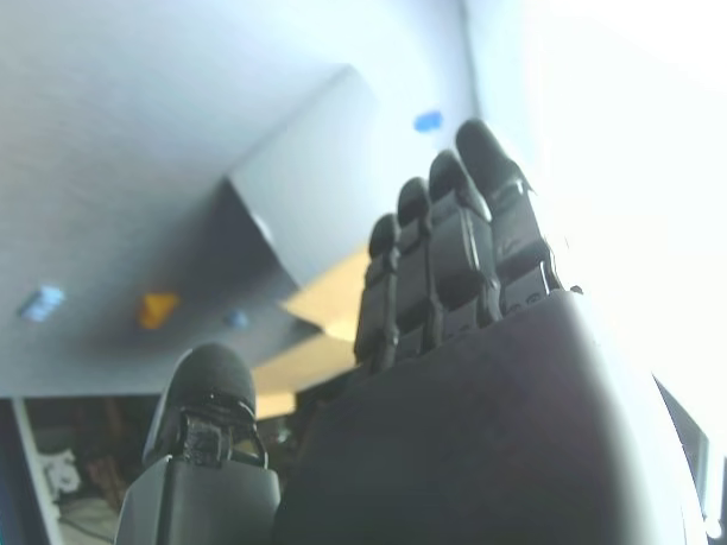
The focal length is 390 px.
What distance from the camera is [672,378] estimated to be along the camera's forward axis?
458 millimetres

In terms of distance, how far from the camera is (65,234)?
0.313 m

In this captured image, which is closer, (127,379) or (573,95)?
(573,95)

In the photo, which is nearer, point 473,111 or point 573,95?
point 573,95

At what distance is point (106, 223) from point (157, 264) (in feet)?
0.235

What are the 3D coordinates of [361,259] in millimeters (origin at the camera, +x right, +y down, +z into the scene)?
(-1, -9, 277)

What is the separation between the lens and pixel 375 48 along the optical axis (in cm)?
33.5

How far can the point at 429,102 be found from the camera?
1.378 feet

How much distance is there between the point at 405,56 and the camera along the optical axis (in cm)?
35.7

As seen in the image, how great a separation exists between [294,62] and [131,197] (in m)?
0.163

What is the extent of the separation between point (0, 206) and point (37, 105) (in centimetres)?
8.0

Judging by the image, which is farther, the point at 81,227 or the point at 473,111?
the point at 473,111

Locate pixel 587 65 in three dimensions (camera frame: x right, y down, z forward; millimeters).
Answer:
(178, -165, 306)

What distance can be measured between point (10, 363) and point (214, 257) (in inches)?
8.31

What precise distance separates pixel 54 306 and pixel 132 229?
0.339 ft

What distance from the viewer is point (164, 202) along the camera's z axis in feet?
1.111

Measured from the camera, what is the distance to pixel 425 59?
0.374 metres

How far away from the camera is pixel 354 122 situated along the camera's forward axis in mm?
316

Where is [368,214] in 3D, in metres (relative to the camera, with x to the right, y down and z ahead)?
(0.004, -0.042, 0.285)

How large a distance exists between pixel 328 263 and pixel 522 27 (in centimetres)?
25.7

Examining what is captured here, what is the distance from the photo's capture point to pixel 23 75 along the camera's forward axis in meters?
0.223
